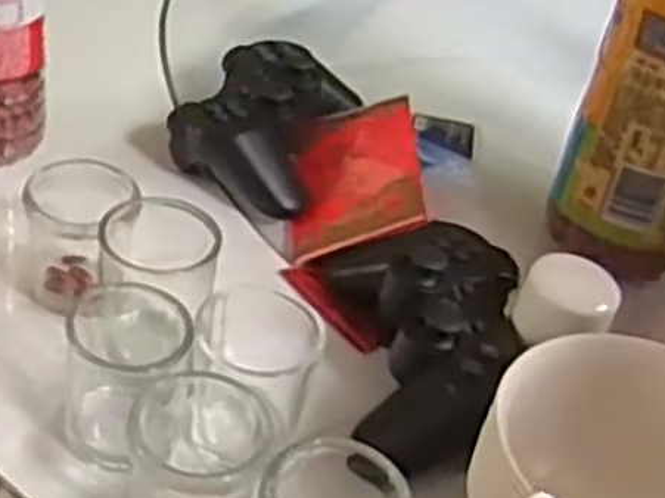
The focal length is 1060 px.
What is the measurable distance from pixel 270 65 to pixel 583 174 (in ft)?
0.66

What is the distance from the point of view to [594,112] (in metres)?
0.58

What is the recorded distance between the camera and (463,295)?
1.705 feet

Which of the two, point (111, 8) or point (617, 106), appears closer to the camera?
point (617, 106)

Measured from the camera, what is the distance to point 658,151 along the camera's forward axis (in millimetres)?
565

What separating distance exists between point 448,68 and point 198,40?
7.44 inches

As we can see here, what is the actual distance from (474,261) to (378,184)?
0.272 ft

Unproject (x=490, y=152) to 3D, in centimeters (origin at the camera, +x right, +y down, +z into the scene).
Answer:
(9.6, -6.0, 66.6)

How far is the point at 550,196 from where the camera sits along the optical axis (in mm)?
639

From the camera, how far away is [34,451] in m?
0.45

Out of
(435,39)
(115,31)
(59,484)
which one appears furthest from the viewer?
(435,39)

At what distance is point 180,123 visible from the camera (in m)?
0.61

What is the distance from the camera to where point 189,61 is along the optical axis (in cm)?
74.6

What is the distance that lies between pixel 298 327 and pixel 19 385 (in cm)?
13.7

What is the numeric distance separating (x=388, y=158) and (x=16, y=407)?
10.26 inches

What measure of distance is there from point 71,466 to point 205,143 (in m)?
0.22

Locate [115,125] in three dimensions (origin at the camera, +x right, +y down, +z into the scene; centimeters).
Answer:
(-13.9, -7.9, 67.0)

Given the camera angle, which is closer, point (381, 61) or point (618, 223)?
point (618, 223)

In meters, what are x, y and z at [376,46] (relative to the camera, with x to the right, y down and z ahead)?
(0.033, -0.154, 0.811)

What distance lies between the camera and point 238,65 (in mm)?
677

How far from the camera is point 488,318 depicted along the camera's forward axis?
1.683ft

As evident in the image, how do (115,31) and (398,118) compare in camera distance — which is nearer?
(398,118)

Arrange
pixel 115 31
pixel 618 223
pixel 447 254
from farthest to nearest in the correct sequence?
1. pixel 115 31
2. pixel 618 223
3. pixel 447 254
